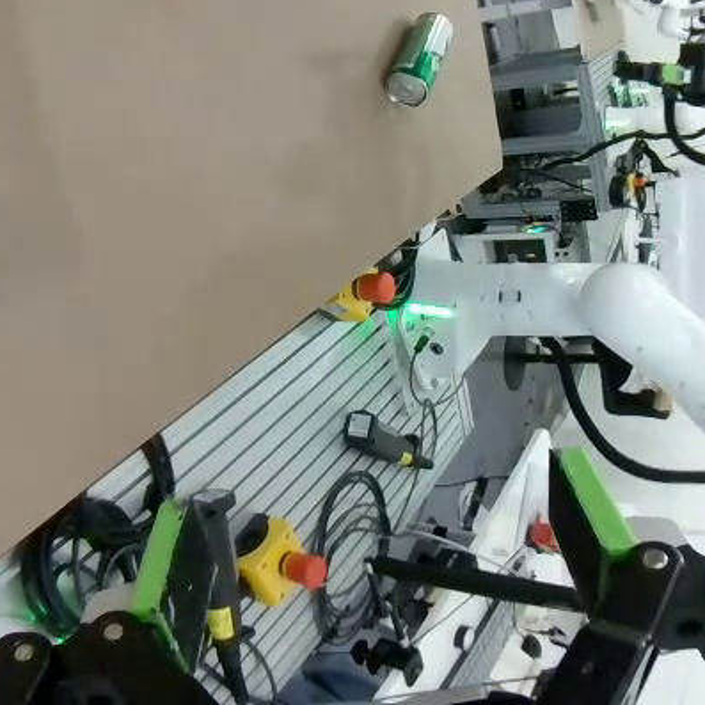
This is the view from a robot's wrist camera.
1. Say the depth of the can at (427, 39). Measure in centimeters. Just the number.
70.9
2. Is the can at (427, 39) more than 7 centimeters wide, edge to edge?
nope
